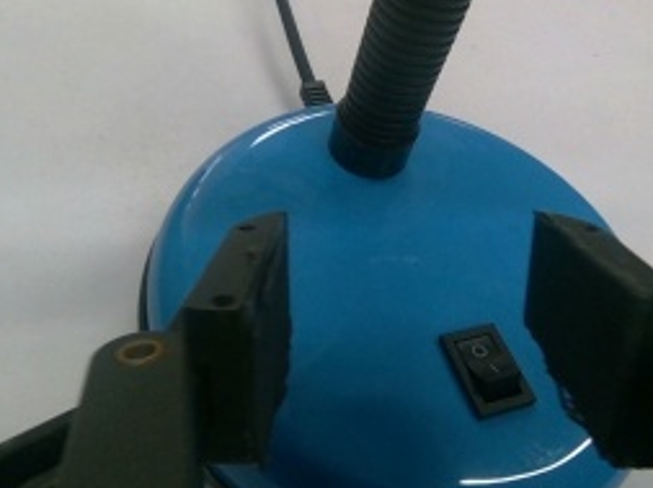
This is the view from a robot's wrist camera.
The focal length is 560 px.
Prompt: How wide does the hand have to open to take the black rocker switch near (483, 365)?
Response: 0.5 inches

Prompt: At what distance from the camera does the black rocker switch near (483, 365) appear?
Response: 5.0 inches

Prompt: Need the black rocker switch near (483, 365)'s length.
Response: 0.8 inches

